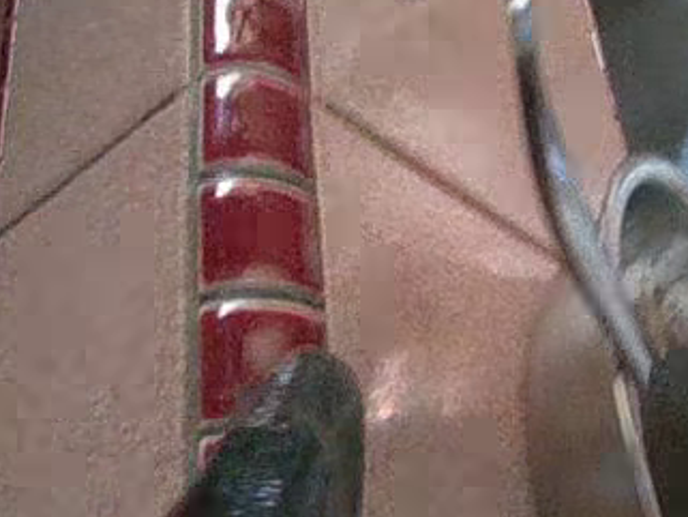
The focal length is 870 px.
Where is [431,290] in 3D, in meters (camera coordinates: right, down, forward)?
(0.016, 0.006, 0.151)

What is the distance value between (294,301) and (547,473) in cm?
5.9

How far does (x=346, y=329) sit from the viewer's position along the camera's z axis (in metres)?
0.129

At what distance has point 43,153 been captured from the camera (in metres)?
0.179

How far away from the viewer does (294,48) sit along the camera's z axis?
15.2 cm

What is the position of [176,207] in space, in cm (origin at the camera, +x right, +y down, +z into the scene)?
(-2.5, -0.8, 13.6)

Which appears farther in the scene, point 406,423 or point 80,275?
point 80,275

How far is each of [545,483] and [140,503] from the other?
7.2 cm

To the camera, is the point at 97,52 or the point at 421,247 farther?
the point at 97,52

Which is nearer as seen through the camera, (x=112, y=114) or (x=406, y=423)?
(x=406, y=423)

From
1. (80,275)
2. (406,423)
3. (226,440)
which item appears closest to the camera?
(226,440)

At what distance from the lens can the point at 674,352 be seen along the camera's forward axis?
9.7 centimetres

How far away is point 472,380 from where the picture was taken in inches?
5.87

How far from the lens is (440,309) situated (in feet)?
0.494

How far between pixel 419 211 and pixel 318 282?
0.118 ft

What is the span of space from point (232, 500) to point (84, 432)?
2.79 inches

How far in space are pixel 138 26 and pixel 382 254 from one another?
0.063m

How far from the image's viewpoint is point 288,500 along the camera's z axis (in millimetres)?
69

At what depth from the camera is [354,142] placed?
0.152 meters

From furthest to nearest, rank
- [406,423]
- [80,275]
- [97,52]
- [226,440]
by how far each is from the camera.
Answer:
1. [97,52]
2. [80,275]
3. [406,423]
4. [226,440]

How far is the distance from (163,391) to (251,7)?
0.221 feet

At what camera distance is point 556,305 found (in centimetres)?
17.9

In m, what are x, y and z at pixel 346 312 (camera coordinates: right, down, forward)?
(0.000, 0.008, 0.131)
